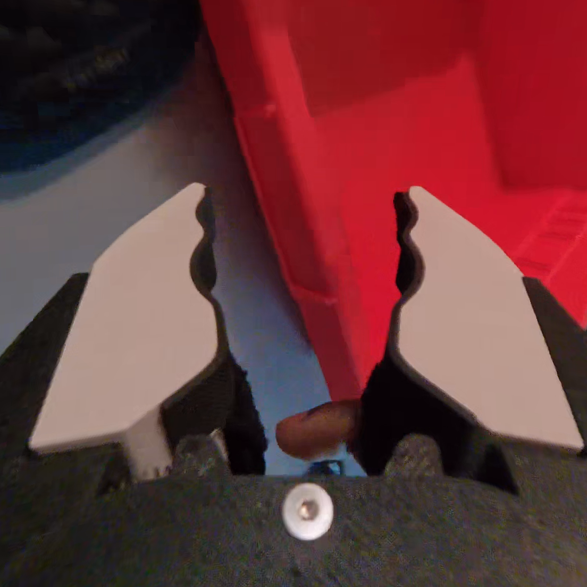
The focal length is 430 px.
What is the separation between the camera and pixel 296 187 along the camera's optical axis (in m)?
0.149

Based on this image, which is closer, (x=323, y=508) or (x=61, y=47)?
(x=323, y=508)

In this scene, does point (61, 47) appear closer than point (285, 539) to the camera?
No

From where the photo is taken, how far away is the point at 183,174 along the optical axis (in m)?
0.173

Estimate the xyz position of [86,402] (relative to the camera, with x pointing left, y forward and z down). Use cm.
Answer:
(3.1, 7.1, 1.5)

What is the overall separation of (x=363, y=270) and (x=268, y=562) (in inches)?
8.09

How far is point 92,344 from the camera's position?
0.259 ft

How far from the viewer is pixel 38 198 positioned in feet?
0.466

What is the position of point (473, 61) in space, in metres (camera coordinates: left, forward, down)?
(-0.147, 0.314, -0.191)

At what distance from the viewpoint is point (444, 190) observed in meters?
0.304

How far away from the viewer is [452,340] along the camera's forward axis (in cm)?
7.8

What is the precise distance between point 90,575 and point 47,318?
47 millimetres

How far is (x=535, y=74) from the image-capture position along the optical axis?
30.6 centimetres

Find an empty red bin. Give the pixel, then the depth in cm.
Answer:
(560, 65), 29.2 cm

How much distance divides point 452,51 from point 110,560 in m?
0.350

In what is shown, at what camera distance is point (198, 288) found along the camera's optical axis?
0.311 feet

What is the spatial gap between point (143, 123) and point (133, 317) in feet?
0.355
